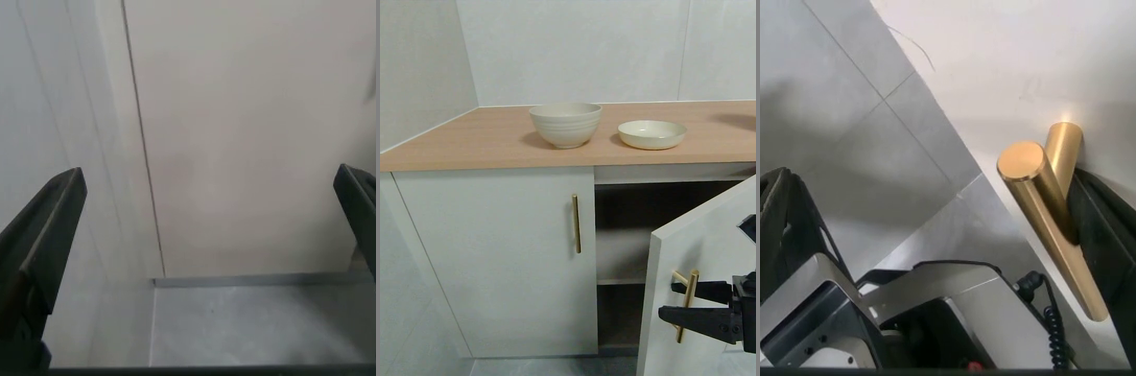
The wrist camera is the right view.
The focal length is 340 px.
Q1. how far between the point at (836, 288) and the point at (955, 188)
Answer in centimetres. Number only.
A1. 58.9

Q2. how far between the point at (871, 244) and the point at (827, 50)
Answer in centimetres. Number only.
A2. 55.3

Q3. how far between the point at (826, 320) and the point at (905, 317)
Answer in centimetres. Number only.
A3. 22.9

